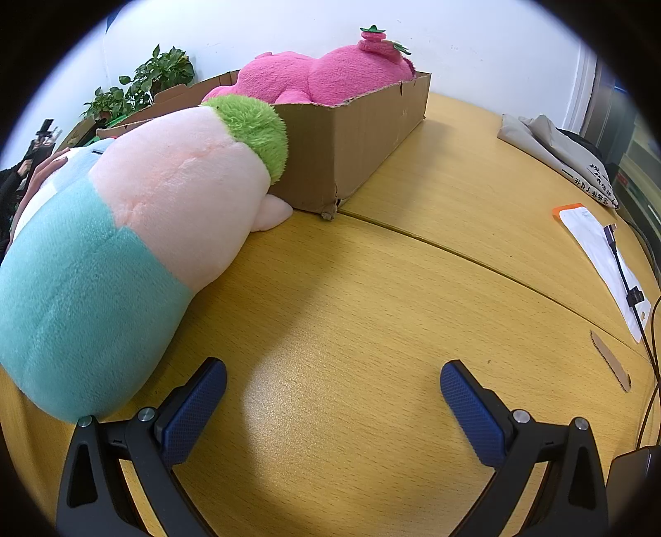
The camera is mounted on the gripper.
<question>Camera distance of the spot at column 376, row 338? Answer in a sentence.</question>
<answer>That's 5.0in.</answer>
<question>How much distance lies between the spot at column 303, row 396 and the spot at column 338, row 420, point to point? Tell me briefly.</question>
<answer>Best guess: 0.8in.</answer>
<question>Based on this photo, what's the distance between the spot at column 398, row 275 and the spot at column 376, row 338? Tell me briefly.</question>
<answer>roughly 1.7in</answer>
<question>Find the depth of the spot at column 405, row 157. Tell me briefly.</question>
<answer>Roughly 9.8in from the viewpoint.</answer>
